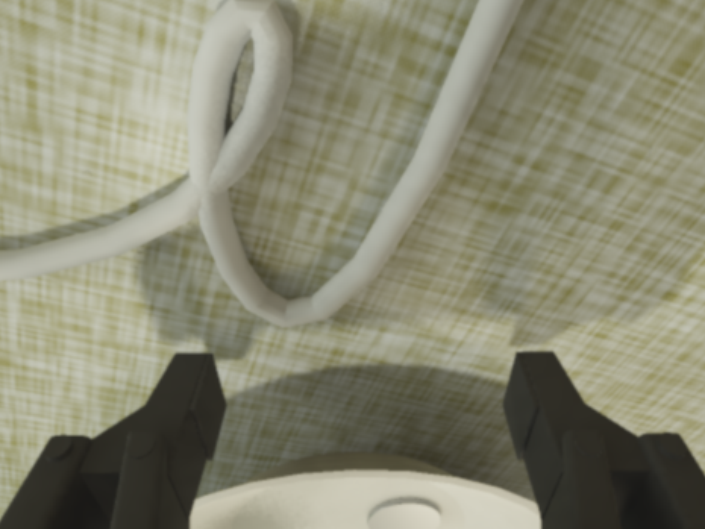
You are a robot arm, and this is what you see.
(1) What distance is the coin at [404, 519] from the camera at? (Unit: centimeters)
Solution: I'd estimate 17.0 cm.
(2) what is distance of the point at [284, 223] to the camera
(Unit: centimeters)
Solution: I'd say 10.3 cm.
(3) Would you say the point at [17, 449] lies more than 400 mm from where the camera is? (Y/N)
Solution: N.
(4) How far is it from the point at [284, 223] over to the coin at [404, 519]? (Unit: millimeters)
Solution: They're about 120 mm apart.
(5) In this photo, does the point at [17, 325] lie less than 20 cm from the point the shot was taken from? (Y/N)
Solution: Y.
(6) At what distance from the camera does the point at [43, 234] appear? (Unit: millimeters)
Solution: 103 mm.
